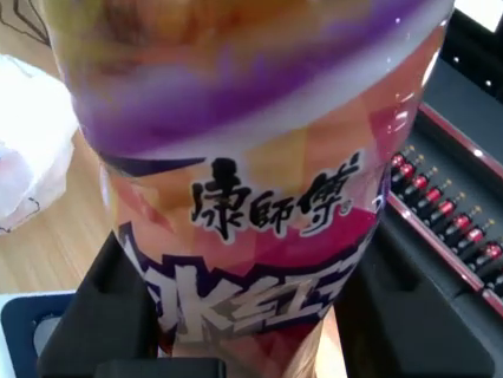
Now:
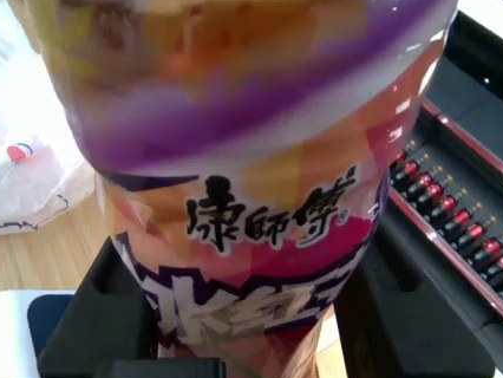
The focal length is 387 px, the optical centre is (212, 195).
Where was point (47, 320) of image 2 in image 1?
[23, 322]
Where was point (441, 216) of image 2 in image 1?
[413, 194]
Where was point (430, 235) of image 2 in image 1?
[404, 213]
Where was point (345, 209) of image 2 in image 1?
on the gripper
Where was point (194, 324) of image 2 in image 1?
moved
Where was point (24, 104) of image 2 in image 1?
out of view
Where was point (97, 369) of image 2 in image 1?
on the gripper
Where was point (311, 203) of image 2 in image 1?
on the gripper
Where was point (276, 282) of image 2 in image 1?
on the gripper
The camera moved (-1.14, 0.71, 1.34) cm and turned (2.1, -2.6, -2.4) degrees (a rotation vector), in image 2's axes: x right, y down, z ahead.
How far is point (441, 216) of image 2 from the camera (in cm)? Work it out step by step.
Match in image 1: (413, 194)
Lens distortion: small
Without the rotation = (413, 194) rotated by (-2.1, 2.6, 2.4) degrees = (436, 217)
Shift in x = 436 − 441 = -5 px, too small to triangulate
Estimated depth ≈ 177.6 cm
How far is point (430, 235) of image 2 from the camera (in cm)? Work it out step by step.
Match in image 1: (404, 213)
Lens distortion: small
Without the rotation = (404, 213) rotated by (-2.1, 2.6, 2.4) degrees = (426, 236)
Shift in x = 426 − 430 = -4 px, too small to triangulate
Estimated depth ≈ 170.2 cm
